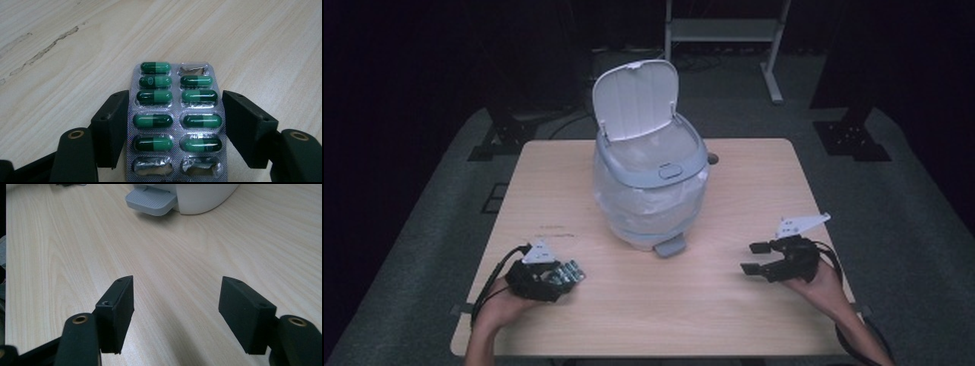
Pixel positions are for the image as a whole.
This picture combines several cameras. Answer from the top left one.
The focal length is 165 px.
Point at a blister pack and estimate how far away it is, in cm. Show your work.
Pixel: (174, 114)
Edge pixels: (128, 121), (225, 121)
Size in pixels = 225 - 128 = 97 px
Actual size: about 5.1 cm
Distance = focal length * actual size / size in pixels = 165 * 5.1 / 97 = 8.7 cm
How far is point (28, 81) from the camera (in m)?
0.12
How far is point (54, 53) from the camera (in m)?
0.13
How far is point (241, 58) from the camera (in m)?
0.13
